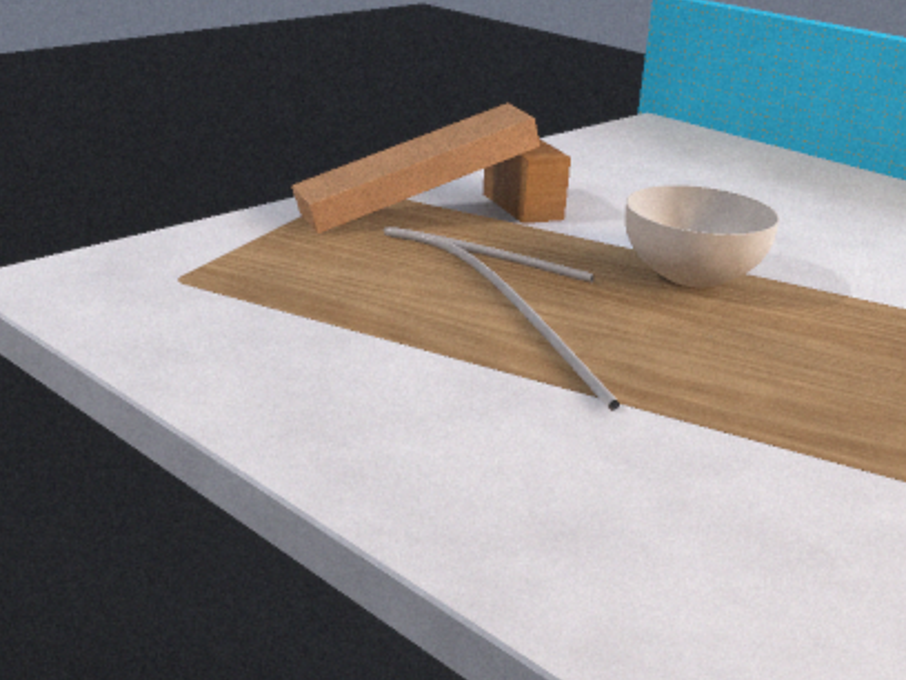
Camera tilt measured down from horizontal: 25°
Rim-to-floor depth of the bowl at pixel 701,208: 5 cm
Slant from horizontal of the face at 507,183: 90°
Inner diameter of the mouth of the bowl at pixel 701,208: 10 cm
